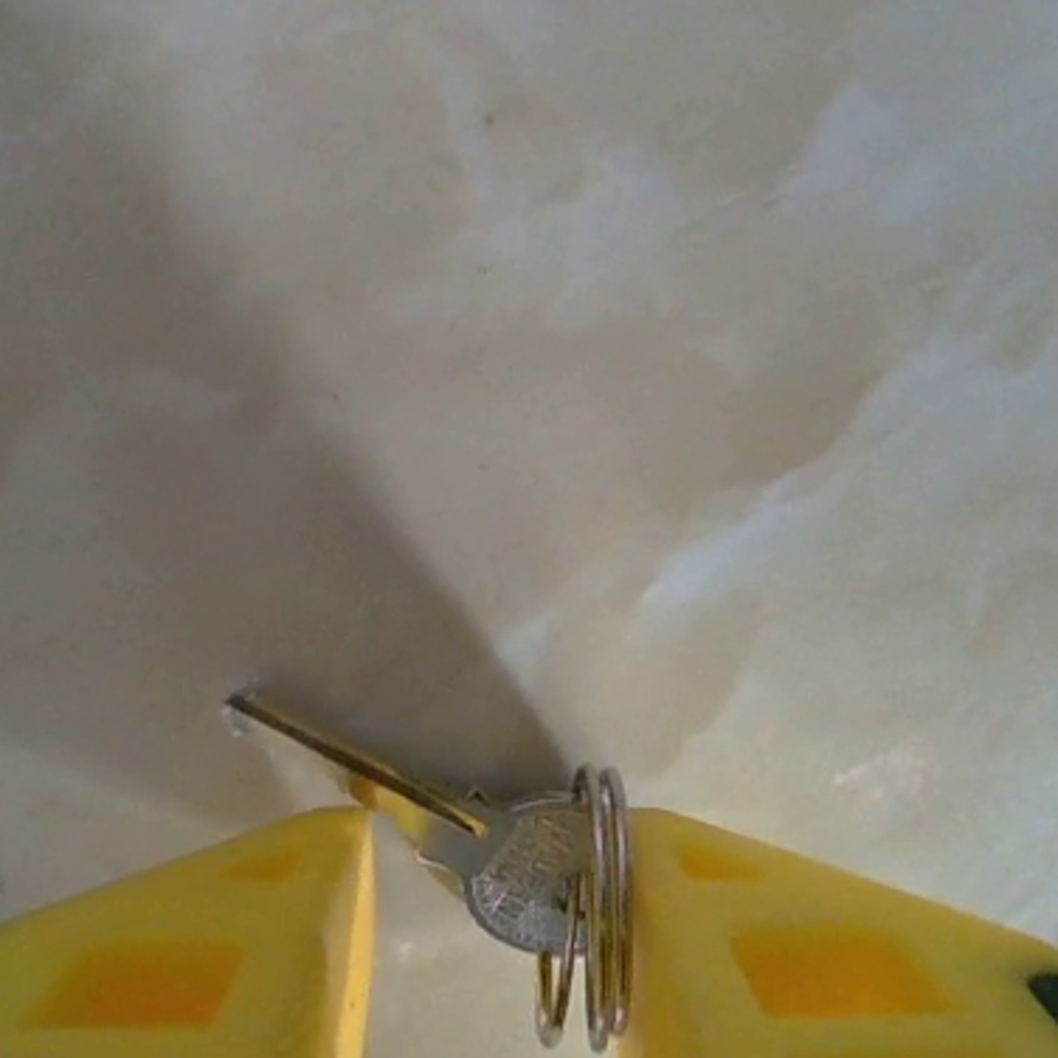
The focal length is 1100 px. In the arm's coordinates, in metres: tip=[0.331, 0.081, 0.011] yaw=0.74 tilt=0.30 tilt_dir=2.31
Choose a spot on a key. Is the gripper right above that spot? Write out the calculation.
Key: pixel (513, 856)
Going straight down, the gripper lands at: (500, 850)
Gap right in the image: about 0.001 m
Gap up in the image: about 0.001 m
Image right, in the arm's axes = (cos(yaw), sin(yaw)) = (cos(0.74), sin(0.74)) = (0.738, 0.674)
Image up, in the arm's axes = (-sin(yaw), cos(yaw)) = (-0.674, 0.738)
Move = gap right * image right + gap up * image up = 0.001 * (0.738, 0.674) + 0.001 * (-0.674, 0.738) = (0.000, 0.001) m
New position = tip + move = (0.331, 0.081) + (0.000, 0.001) = (0.331, 0.082) m
Length of the move = sqrt(0.000^2 + 0.001^2) = 0.001 m
Lined up (within 0.02 m)? 0.001 < 0.02, so yes
